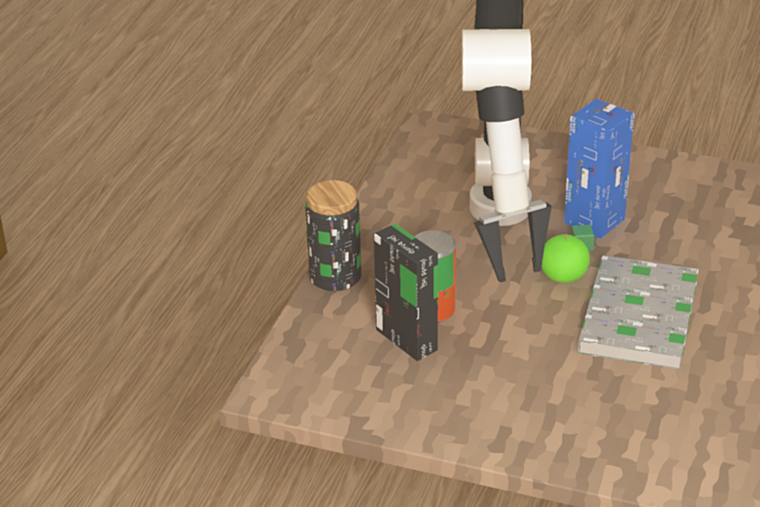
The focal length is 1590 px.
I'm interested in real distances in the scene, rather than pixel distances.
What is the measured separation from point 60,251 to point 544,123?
4.358 ft

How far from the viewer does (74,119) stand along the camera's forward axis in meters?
4.31

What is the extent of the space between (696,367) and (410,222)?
1.740ft

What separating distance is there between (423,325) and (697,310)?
1.362 feet

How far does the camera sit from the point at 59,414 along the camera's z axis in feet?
10.95

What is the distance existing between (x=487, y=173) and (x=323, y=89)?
2.04 m

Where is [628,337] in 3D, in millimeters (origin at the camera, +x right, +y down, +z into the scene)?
(347, 118, 2212)

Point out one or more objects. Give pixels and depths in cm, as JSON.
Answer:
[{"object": "jar", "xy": [333, 235], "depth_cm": 228.2}]

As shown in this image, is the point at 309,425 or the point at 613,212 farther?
the point at 613,212

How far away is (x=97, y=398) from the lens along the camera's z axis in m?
3.38

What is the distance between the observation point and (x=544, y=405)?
2135 millimetres

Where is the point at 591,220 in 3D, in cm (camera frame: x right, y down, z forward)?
(32.5, -5.0, 243.7)

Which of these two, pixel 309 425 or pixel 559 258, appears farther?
pixel 559 258

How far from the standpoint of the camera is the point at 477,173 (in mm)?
2427

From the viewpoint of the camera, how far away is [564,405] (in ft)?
7.00

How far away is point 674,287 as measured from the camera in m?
2.30

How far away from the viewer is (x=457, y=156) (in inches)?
103.95

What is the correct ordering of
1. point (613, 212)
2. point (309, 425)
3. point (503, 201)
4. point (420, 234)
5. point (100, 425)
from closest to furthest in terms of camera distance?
point (503, 201)
point (309, 425)
point (420, 234)
point (613, 212)
point (100, 425)
